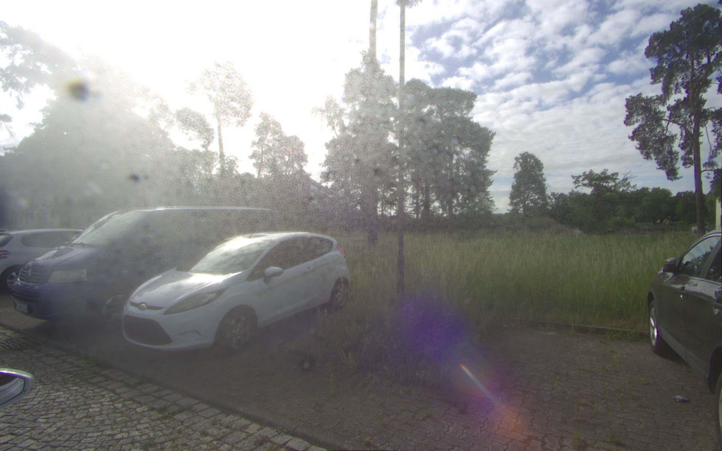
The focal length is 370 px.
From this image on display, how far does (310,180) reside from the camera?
6293 cm

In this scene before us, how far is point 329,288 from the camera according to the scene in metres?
6.53

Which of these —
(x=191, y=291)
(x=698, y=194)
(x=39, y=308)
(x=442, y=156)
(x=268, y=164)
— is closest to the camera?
(x=191, y=291)

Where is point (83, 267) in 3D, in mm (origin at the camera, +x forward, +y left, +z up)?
(5430, 4093, -496)

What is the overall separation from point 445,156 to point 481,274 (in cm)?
4878

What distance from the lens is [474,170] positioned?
46.3 meters

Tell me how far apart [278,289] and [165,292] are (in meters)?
1.47

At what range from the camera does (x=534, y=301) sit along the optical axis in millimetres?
6605

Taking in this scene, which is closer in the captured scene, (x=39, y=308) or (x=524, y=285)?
(x=39, y=308)

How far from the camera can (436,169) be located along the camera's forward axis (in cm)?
4511

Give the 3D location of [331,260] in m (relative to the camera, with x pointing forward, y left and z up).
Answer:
(6.66, 0.53, -0.49)

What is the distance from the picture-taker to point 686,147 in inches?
1429

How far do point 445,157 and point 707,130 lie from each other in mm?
26571

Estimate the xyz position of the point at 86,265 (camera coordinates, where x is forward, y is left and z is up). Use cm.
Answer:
(546, 407, -48)

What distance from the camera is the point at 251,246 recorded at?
6.76 m

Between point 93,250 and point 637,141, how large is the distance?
47503mm

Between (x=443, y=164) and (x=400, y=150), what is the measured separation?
41.7m

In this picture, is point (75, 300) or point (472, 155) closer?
point (75, 300)

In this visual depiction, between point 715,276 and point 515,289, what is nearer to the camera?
point 715,276

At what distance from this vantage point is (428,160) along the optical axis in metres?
46.0

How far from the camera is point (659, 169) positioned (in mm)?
37414

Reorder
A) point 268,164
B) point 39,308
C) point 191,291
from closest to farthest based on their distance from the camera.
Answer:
point 191,291 < point 39,308 < point 268,164

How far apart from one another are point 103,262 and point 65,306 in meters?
0.74
